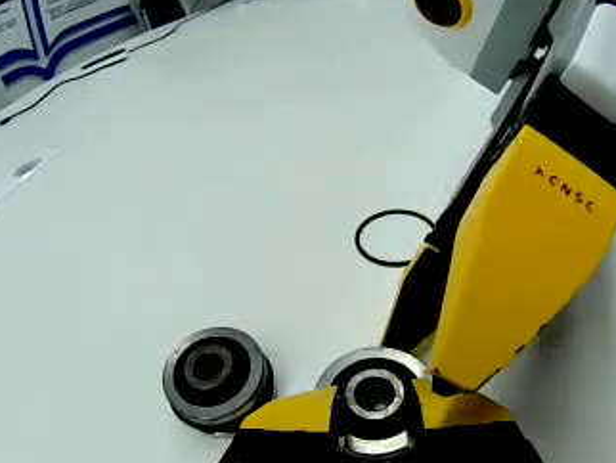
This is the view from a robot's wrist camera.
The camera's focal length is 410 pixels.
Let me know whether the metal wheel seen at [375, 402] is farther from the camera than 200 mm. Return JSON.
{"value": false}
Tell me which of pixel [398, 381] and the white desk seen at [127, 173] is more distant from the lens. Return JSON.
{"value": "white desk seen at [127, 173]"}
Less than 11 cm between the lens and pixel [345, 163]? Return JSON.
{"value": false}
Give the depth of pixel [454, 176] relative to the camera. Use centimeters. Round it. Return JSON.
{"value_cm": 24}
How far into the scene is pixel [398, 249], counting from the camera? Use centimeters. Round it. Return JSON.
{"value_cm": 20}
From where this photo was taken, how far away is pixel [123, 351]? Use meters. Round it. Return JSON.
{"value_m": 0.18}
